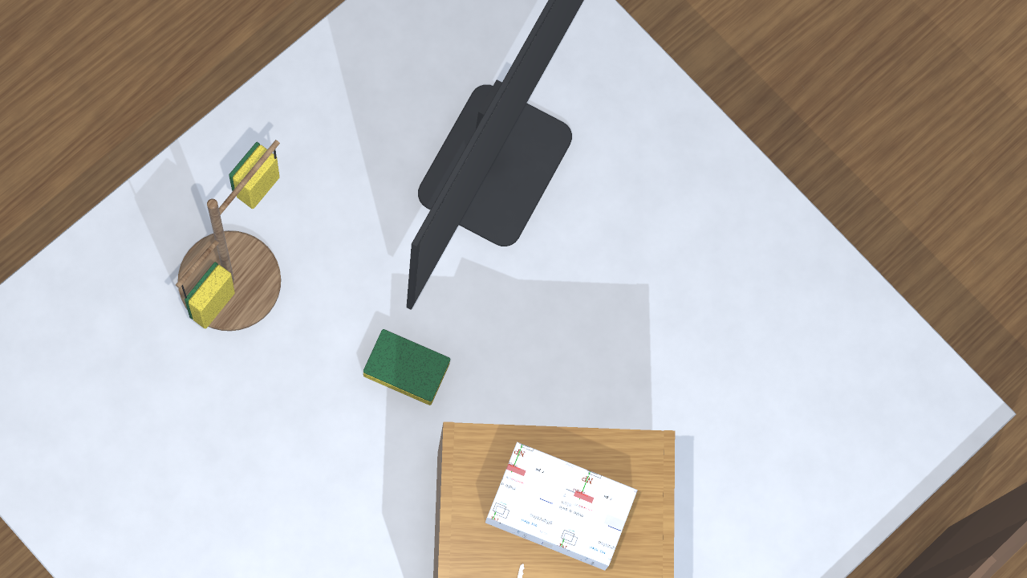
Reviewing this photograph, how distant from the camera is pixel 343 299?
335.1 centimetres

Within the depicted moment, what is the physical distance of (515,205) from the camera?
3394mm

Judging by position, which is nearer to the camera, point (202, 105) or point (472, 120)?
point (472, 120)

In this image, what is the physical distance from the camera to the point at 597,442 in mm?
3079

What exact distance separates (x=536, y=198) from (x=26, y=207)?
114.8cm

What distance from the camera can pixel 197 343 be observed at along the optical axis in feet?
10.89

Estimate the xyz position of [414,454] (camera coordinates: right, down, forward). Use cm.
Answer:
(-14.6, 24.4, 329.9)

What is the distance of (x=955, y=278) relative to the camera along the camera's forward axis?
416.6 cm

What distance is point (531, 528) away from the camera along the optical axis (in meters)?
2.99

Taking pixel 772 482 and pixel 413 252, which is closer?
pixel 413 252

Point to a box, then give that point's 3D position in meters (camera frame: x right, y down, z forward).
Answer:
(561,506), at (0.064, 0.290, 3.002)

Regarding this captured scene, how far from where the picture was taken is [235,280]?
3333mm

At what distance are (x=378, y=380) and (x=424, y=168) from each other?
1.122 ft

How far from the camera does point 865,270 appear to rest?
341.6 centimetres

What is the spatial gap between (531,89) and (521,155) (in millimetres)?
135

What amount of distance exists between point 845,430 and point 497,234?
0.60 meters

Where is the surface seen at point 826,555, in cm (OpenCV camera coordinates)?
(46.0, 39.2, 330.2)

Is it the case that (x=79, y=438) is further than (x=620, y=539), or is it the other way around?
(x=79, y=438)
